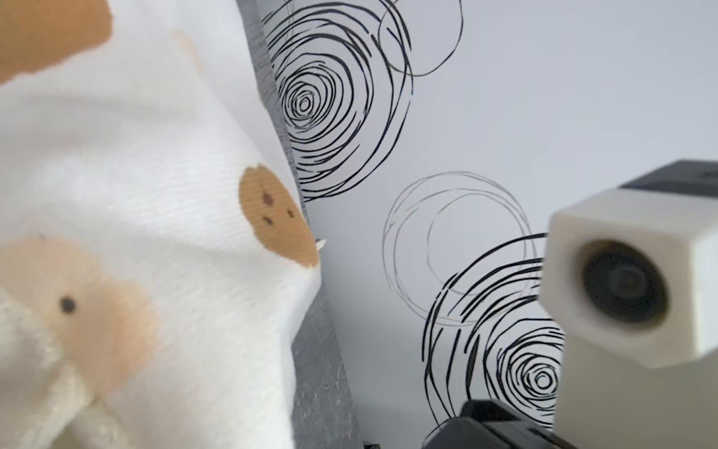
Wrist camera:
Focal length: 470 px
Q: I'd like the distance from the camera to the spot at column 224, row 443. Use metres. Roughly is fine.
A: approx. 0.07 m
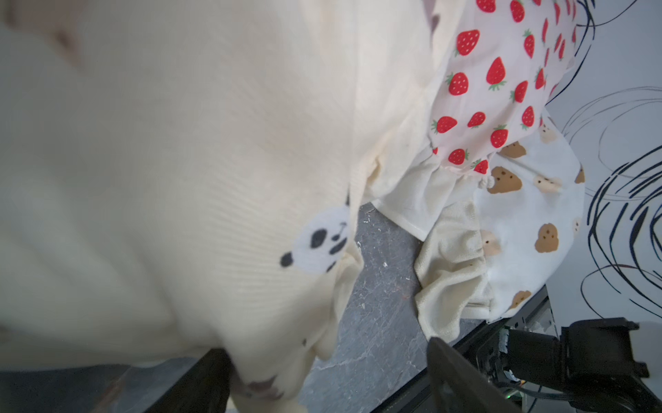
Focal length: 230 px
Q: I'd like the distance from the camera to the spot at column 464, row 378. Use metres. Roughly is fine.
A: approx. 0.07 m
